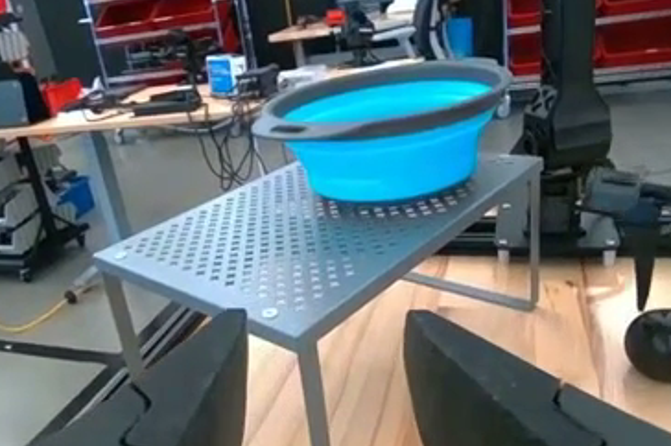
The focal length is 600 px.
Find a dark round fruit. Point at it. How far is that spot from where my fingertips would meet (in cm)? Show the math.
Where the fingertips would meet: pixel (331, 341), depth: about 11.0 cm
Dark round fruit: pixel (666, 340), depth: about 44.9 cm
Forward = object depth - fingertip depth = 44.9 - 11.0 = 33.9 cm
Right of the fingertips: about 28.7 cm
Down from the fingertips: about 5.9 cm
Distance = sqrt(forward^2 + right^2 + down^2) = sqrt(33.9^2 + 28.7^2 + 5.9^2) = 44.8 cm
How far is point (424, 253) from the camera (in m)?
0.41
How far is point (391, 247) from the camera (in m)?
0.41
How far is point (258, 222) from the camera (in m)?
0.49
